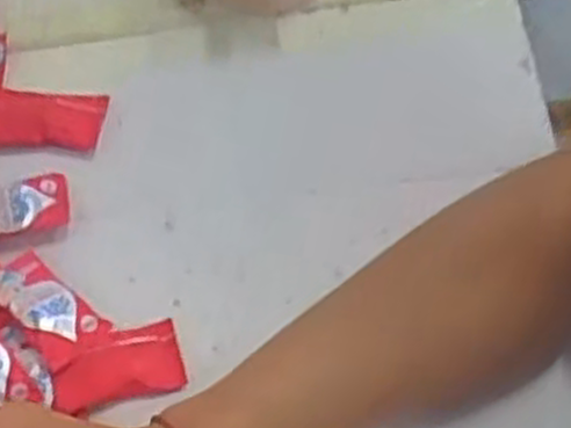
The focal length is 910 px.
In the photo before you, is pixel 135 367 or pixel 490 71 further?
pixel 490 71

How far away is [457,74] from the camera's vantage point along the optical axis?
48.8cm

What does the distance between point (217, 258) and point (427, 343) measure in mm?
126

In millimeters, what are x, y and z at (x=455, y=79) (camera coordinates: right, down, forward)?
(90, -71, 486)

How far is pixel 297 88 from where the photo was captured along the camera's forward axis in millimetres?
490

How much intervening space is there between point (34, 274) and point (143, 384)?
80 mm

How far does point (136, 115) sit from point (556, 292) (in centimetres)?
23.8

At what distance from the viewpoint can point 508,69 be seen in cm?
48.4

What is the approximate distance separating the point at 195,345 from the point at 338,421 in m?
0.090

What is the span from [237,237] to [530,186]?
0.488ft

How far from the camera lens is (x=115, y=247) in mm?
451

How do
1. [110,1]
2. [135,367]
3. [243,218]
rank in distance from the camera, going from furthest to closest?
[110,1] > [243,218] > [135,367]

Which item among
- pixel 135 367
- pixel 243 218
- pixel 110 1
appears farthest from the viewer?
pixel 110 1

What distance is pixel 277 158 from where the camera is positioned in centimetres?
47.0

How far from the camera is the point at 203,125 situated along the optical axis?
0.478 meters

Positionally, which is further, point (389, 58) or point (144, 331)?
point (389, 58)

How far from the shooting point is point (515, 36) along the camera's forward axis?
49.2 centimetres

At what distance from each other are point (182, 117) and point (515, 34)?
183mm

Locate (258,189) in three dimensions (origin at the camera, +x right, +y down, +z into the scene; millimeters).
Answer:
(-14, -12, 464)

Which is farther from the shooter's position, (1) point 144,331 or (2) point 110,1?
(2) point 110,1

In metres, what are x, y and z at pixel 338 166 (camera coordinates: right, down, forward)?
(0.027, -0.024, 0.466)

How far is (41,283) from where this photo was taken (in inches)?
17.09

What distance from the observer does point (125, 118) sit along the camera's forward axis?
0.485 meters
